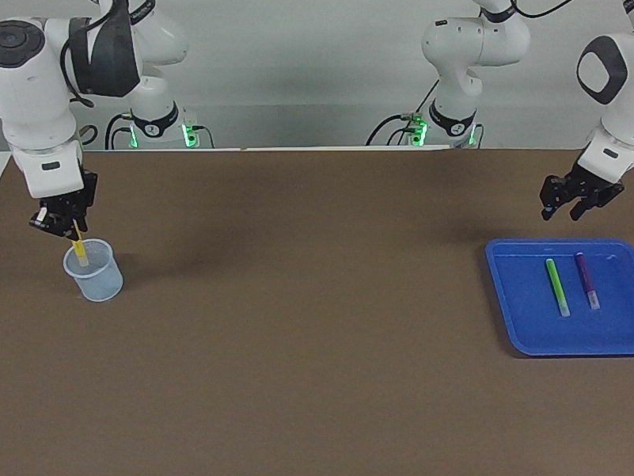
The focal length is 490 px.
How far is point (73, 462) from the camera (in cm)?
81.1
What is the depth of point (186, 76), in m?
1.777
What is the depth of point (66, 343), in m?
0.932
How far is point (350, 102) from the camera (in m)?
1.919
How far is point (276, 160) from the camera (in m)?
1.222
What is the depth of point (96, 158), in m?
1.208
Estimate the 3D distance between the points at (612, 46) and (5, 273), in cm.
117.8
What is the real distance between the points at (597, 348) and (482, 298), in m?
0.225
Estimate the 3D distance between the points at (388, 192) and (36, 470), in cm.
89.1
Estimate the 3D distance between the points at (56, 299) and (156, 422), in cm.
34.2
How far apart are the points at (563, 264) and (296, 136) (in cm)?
126.4
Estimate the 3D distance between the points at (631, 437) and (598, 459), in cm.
7.9
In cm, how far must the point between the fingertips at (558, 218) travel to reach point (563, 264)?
15.4
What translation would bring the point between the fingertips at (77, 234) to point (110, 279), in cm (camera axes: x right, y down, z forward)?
-1.1, 9.0, 16.6
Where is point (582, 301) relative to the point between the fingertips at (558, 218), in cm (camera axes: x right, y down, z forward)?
7.7, 16.8, 5.5
